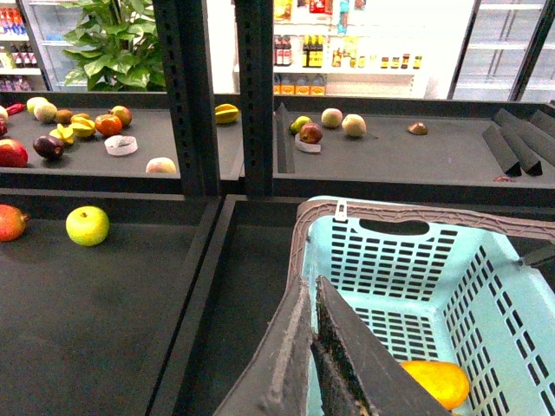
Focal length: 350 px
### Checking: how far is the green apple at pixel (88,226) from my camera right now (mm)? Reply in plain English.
From the lens, the green apple at pixel (88,226) is about 717 millimeters away.

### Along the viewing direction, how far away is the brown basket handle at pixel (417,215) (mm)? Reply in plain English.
Seen from the camera, the brown basket handle at pixel (417,215) lies at a depth of 330 millimeters.

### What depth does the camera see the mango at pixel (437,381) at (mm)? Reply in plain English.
The range from the camera to the mango at pixel (437,381) is 436 millimeters.

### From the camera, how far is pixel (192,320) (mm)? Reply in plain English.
The range from the camera to pixel (192,320) is 516 millimeters.

